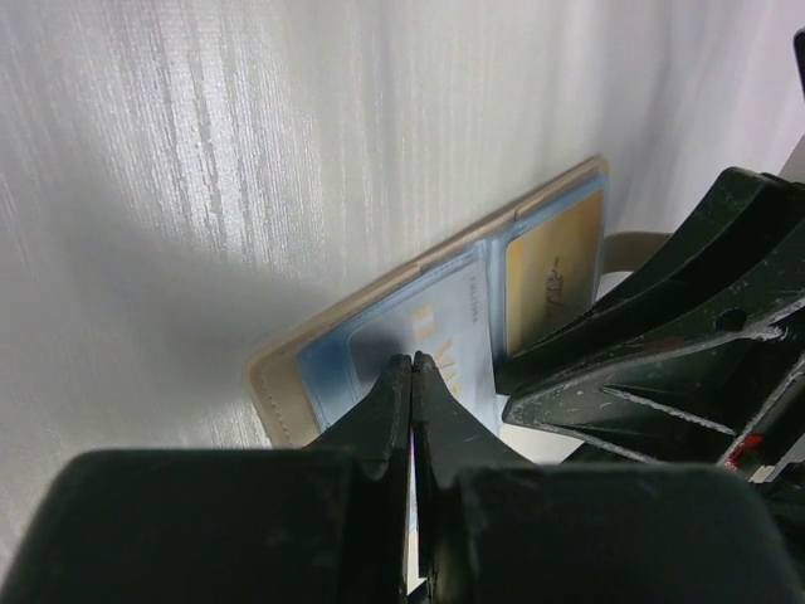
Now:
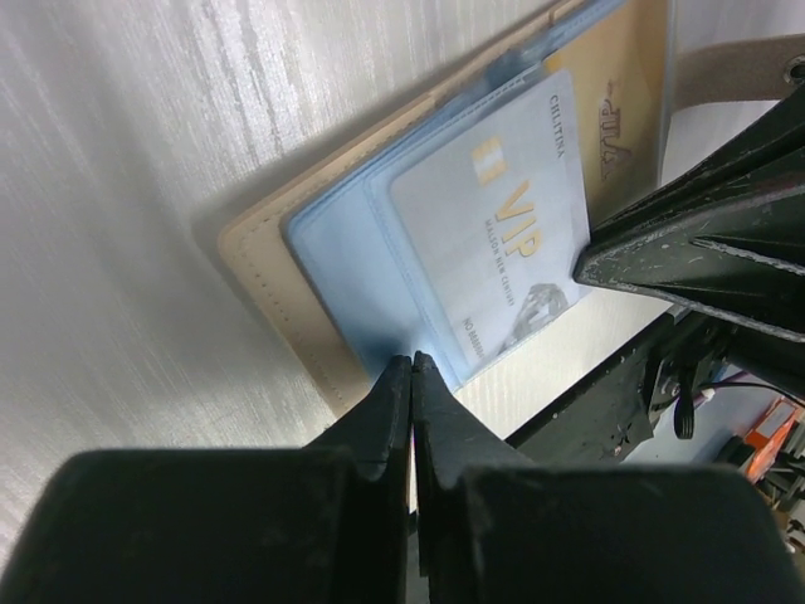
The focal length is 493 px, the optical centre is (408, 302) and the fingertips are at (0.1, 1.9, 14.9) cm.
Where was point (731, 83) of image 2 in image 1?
[639, 257]
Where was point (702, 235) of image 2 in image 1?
[609, 384]
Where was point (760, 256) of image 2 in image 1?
[657, 403]
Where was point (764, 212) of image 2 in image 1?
[656, 367]
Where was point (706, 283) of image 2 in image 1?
[614, 425]
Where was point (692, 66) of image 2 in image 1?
[616, 244]
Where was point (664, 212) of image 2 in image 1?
[578, 363]
